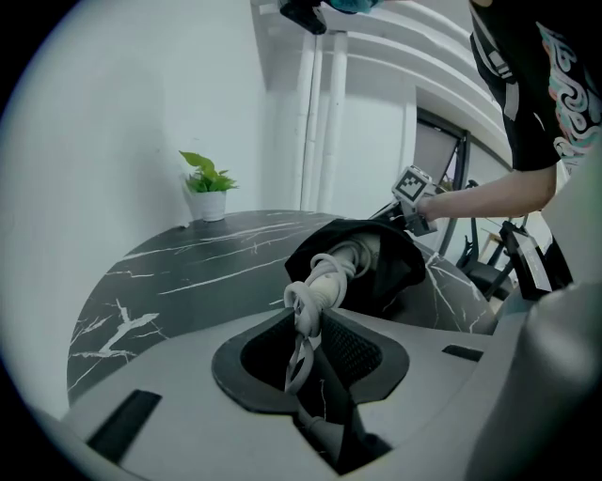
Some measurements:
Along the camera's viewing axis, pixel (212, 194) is 39 centimetres out.
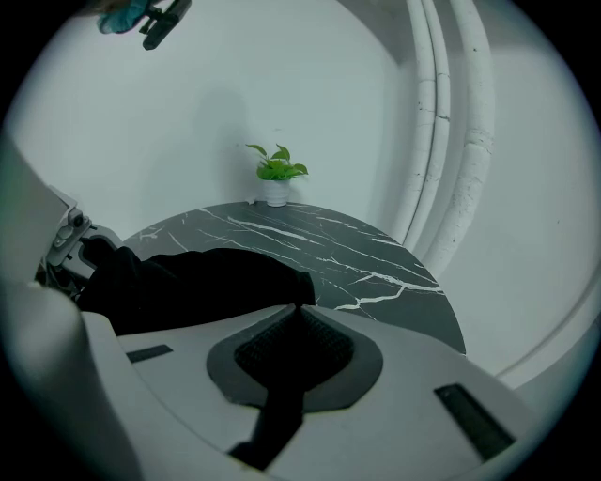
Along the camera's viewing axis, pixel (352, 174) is 63 centimetres out.
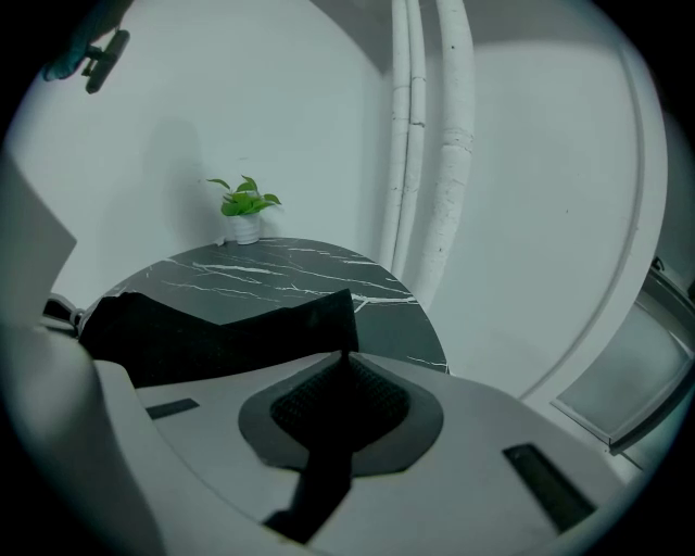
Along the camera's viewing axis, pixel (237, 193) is 43 centimetres out.
